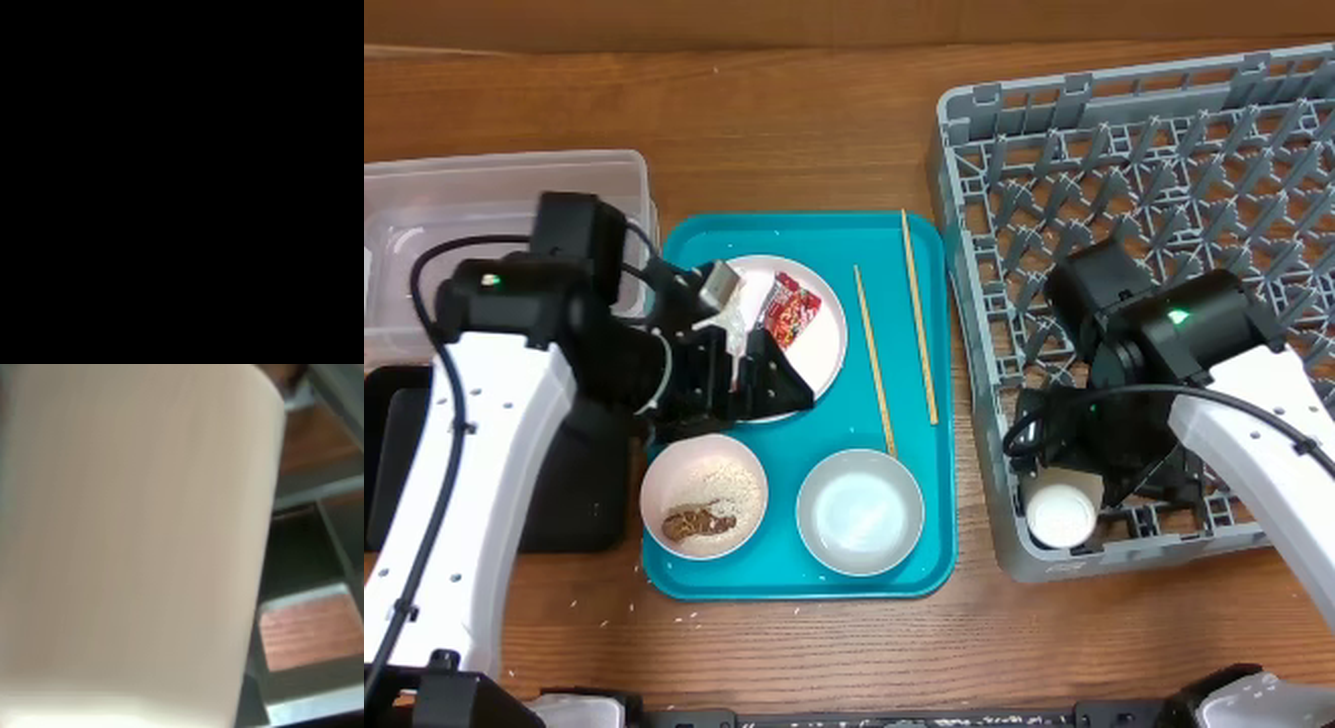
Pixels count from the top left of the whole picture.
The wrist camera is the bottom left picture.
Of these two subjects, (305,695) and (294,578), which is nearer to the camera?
(305,695)

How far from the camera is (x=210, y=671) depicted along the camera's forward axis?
0.125 metres

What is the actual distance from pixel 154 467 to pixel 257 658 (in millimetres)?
73

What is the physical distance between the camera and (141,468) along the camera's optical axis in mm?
124

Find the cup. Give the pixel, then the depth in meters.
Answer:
(127, 531), 0.121 meters

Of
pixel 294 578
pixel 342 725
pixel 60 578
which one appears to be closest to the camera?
pixel 60 578

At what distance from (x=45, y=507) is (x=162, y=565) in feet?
0.090

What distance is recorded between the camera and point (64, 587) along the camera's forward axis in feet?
0.392

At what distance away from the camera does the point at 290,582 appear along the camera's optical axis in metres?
0.192

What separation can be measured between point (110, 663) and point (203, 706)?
2.1 centimetres

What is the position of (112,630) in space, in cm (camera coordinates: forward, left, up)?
(11.8, 1.4, -1.6)

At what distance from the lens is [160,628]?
120mm

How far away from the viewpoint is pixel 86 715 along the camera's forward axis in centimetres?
11.5

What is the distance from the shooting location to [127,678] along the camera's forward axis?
4.59 inches

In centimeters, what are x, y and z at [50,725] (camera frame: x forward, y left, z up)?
(11.5, 2.5, -3.4)

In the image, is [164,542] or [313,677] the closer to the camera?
[164,542]

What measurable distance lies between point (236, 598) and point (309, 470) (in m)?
0.108

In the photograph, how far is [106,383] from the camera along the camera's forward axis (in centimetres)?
12.7
